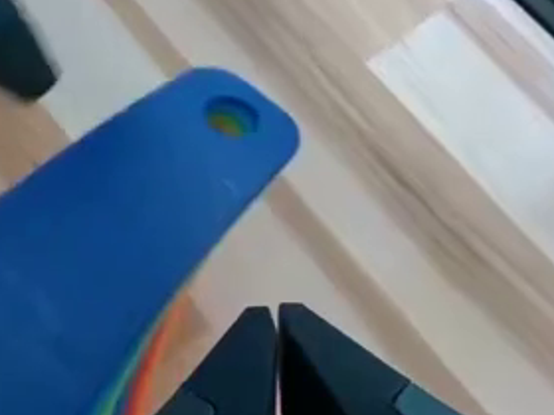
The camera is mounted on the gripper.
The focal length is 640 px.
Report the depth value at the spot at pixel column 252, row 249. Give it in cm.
18.7
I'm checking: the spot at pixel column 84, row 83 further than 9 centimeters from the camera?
yep
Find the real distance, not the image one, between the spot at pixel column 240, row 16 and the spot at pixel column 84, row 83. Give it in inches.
2.2
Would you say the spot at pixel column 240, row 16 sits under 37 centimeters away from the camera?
yep
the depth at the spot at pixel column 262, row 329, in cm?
9.5
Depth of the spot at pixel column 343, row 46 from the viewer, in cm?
21.0
